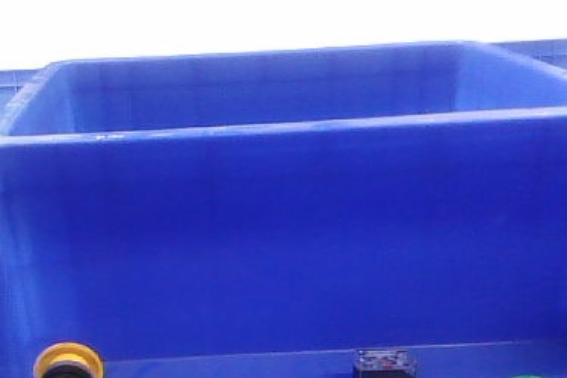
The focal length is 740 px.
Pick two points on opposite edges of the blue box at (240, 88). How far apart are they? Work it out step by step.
Real size ≈ 42.5 cm
Edges: (12, 100), (563, 72)
Size in pixels = sqrt((563 - 12)^2 + (100 - 72)^2) = 552 px
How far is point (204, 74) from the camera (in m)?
0.76
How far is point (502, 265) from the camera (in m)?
0.49
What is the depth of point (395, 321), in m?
0.51
